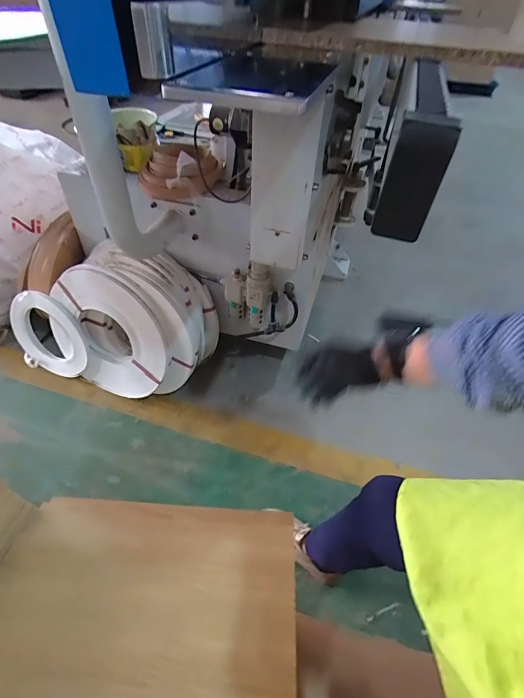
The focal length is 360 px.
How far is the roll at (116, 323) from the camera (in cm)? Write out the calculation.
Endpoints: (83, 263), (138, 399)
Real size ~ 42.4 cm
Size in the image = sqrt((138 - 83)**2 + (399 - 263)**2) = 147 px
Depth = focal length * real size / size in the image = 360 * 42.4 / 147 = 103.8 cm
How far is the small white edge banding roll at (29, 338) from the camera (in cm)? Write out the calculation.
Endpoints: (30, 290), (68, 378)
Real size ~ 30.8 cm
Size in the image = sqrt((68 - 30)**2 + (378 - 290)**2) = 96 px
Depth = focal length * real size / size in the image = 360 * 30.8 / 96 = 115.5 cm
